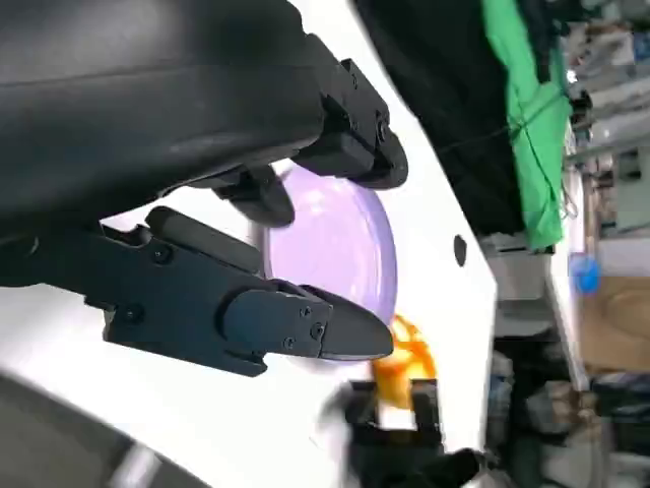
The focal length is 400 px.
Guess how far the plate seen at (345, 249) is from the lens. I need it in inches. 16.1 in.
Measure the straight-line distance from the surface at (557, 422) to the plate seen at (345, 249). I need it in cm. 175.1 cm.
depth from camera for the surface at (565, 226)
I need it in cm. 122.5 cm.
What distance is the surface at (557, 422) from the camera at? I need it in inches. 66.1 in.
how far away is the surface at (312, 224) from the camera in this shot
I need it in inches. 14.7 in.
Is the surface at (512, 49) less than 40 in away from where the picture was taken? Yes.
